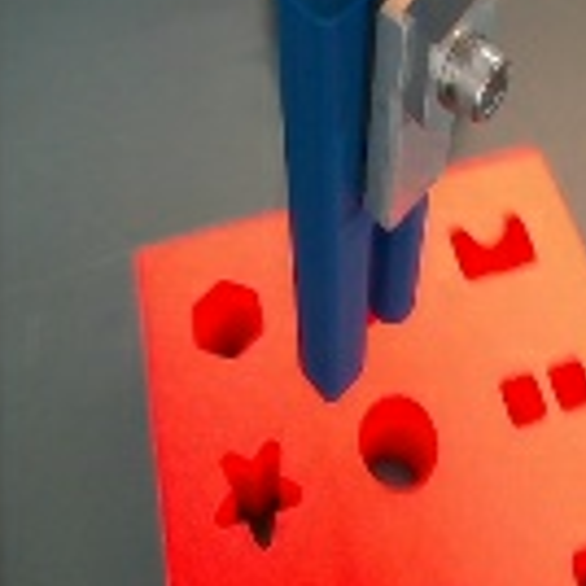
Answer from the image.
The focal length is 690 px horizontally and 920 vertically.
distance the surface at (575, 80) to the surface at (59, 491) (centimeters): 40
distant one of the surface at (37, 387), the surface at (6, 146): surface at (6, 146)
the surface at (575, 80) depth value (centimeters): 48
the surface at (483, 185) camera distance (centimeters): 38
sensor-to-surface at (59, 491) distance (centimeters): 36
